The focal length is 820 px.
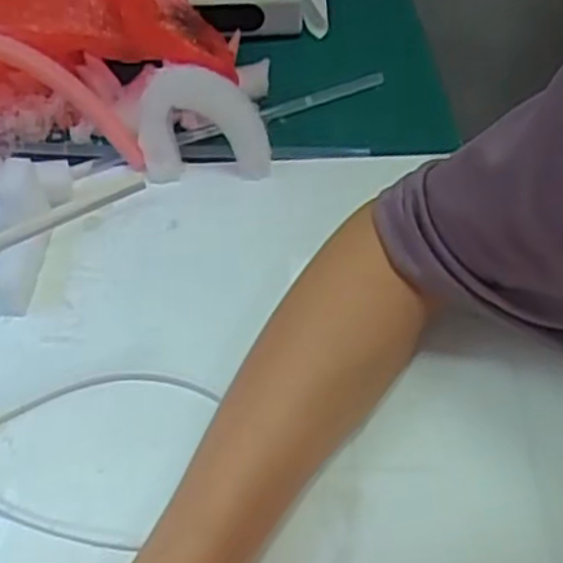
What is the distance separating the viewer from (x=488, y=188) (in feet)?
1.10

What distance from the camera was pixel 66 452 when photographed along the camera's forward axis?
38.1cm

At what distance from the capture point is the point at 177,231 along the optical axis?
1.551ft

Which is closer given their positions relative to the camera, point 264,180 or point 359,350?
point 359,350

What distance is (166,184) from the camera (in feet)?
1.62

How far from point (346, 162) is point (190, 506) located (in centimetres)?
25.8

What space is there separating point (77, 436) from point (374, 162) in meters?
0.24

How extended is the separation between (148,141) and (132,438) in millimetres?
184

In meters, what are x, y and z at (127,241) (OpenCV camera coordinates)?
(-0.089, -0.023, 0.467)

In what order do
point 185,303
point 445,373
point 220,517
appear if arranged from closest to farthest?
1. point 220,517
2. point 445,373
3. point 185,303

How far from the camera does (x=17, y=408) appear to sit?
0.39 m

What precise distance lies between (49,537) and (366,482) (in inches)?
5.45

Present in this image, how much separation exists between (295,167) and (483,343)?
0.17m

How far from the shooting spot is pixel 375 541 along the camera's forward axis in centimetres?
34.8

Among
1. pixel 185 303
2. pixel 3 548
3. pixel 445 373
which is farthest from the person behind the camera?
pixel 185 303

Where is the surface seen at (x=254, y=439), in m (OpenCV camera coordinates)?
(-0.011, 0.064, 0.341)

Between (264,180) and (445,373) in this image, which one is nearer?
(445,373)

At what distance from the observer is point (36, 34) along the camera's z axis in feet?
1.56

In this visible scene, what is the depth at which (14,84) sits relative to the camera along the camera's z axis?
543mm

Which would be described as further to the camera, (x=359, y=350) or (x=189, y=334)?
(x=189, y=334)

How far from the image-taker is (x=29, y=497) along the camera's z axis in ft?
1.20

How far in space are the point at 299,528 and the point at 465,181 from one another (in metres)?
0.16

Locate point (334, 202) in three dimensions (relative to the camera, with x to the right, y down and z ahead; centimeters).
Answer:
(3.2, -4.8, 49.3)
